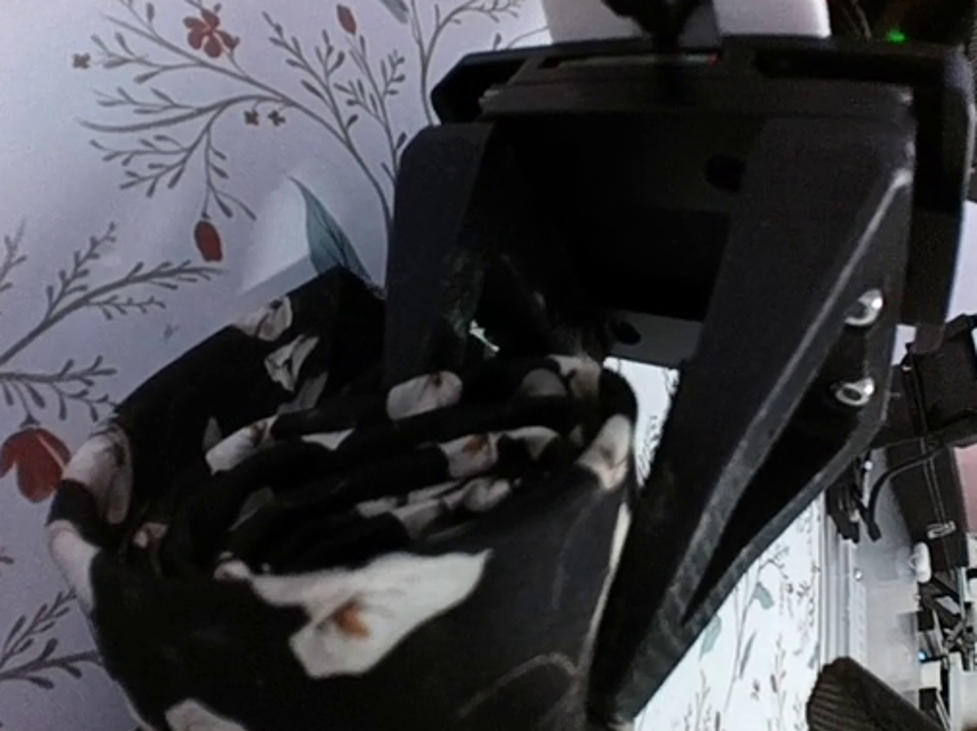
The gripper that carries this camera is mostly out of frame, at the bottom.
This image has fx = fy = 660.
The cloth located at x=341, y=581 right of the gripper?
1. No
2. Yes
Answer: 1
